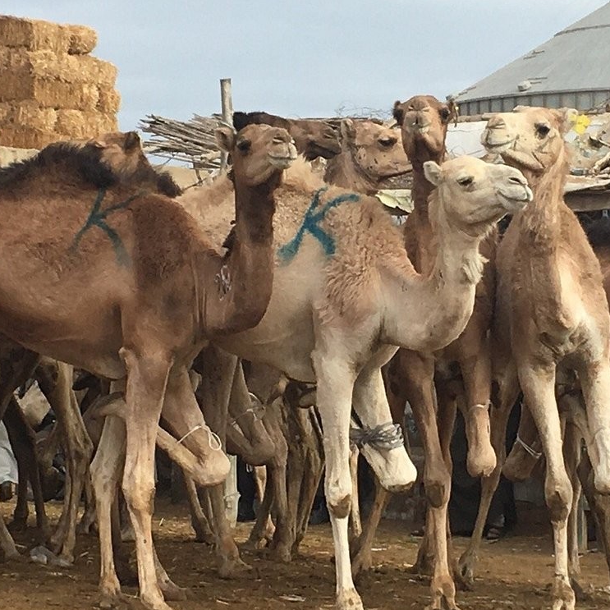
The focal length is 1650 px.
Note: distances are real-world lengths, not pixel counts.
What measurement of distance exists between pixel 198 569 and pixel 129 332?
2580 millimetres

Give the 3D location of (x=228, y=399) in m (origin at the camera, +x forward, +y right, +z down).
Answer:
(11.03, -0.51, 0.63)

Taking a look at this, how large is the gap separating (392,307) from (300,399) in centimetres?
285

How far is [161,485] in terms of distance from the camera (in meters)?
17.0

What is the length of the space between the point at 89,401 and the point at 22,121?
7.27 m

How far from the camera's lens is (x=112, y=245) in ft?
31.3

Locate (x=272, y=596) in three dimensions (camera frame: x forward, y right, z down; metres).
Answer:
(10.12, -0.20, 1.78)

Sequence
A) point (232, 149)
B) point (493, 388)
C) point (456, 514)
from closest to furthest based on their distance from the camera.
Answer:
point (232, 149)
point (493, 388)
point (456, 514)

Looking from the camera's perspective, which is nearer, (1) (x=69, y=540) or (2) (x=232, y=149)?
(2) (x=232, y=149)

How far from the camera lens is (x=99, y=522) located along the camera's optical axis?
9659 millimetres

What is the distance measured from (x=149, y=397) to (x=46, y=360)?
107 inches

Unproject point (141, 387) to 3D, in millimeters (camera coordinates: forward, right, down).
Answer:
(9145, -901, 453)

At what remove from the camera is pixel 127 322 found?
30.4 ft

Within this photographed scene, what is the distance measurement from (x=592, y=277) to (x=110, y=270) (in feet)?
9.35

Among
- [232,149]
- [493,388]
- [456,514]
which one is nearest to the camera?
[232,149]

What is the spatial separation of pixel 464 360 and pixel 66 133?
11866 mm

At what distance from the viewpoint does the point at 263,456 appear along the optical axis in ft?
36.2

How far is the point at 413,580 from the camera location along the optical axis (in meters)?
11.2

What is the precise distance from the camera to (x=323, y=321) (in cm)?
922

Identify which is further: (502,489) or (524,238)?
(502,489)

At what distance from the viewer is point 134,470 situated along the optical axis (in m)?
9.09

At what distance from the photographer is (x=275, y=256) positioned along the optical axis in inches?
378

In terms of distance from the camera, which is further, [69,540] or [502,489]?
[502,489]
